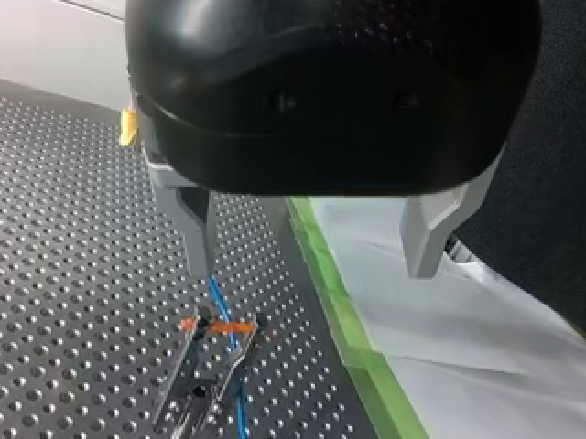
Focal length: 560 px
| closer: point (57, 388) or the white sheet at pixel (480, 337) | Point (57, 388) |
| point (17, 132) distance from viewpoint | 25.0 inches |
| distance from camera to point (314, 209) | 30.3 inches |
| point (546, 44) camera depth | 31.4 inches |
| further back: point (141, 160) or point (108, 247) | Point (141, 160) |
| distance from the white sheet at pixel (480, 337) to point (17, 132) | 23.0 inches |
| depth reading for point (526, 408) | 21.7 inches |
